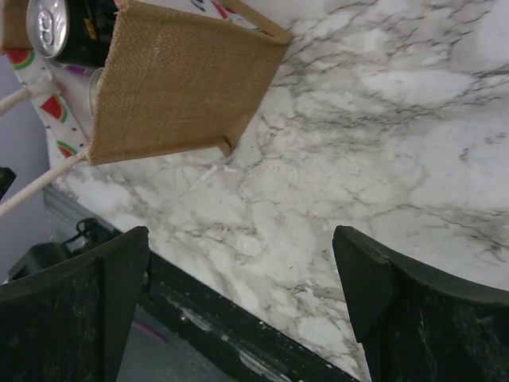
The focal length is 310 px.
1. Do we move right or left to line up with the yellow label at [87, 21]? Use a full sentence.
The side of the gripper that the yellow label at [87, 21] is on is the left.
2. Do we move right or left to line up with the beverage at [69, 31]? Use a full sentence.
The side of the gripper that the beverage at [69, 31] is on is the left.
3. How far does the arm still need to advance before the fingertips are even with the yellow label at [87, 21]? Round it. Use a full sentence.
For the fingertips to be even with the yellow label at [87, 21], the arm must advance 18 cm.
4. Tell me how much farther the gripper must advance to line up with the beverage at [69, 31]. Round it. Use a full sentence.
To be level with the beverage at [69, 31], the gripper must still advance 17 cm.
